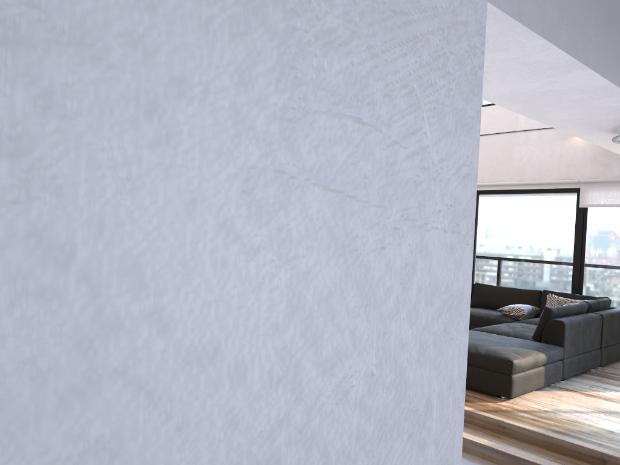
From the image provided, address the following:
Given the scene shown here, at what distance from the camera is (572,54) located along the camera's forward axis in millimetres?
2167

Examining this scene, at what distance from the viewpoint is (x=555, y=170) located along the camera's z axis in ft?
23.8

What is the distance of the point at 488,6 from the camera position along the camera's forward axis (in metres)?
1.74

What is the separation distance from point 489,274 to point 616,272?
173cm

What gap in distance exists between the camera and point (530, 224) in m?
7.59

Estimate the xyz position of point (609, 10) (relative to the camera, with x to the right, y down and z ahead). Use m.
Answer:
(1.35, -1.04, 2.42)

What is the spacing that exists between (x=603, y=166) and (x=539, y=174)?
820 millimetres

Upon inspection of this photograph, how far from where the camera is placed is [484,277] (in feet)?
26.5

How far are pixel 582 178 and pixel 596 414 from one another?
12.6ft

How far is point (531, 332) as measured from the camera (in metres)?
5.53

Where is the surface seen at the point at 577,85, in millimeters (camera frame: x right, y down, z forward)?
(1273, -737, 2551)

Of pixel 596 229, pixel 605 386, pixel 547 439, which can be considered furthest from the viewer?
pixel 596 229

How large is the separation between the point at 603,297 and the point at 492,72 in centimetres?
498

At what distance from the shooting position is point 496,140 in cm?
790

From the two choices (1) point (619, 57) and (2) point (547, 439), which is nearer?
(1) point (619, 57)

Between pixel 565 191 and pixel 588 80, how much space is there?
5226 mm

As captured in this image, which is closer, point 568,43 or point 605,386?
point 568,43

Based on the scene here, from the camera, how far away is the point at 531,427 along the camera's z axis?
3.76 metres

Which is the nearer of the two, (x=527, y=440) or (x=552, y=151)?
(x=527, y=440)

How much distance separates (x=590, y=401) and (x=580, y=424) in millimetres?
711

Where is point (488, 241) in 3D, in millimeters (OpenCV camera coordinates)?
(2672, 8, 8045)

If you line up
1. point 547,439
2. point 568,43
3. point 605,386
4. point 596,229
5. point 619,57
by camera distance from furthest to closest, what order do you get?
point 596,229 > point 605,386 > point 547,439 > point 619,57 > point 568,43

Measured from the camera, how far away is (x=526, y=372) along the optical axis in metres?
4.48
